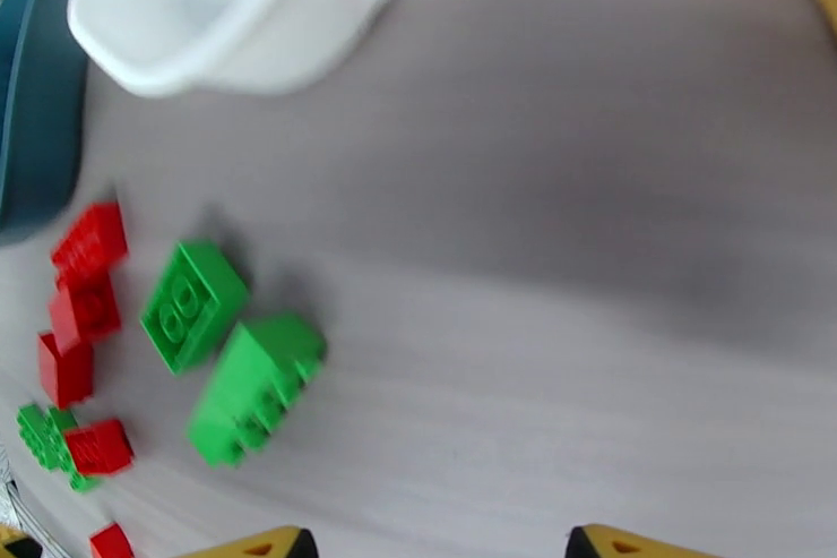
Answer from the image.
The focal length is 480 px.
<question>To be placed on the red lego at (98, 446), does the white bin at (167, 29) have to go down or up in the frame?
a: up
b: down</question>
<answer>b</answer>
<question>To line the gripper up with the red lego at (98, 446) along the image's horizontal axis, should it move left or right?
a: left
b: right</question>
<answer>a</answer>
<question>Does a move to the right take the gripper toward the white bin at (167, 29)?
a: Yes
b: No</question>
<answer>b</answer>
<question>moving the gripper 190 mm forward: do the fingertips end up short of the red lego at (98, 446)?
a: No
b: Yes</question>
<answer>a</answer>
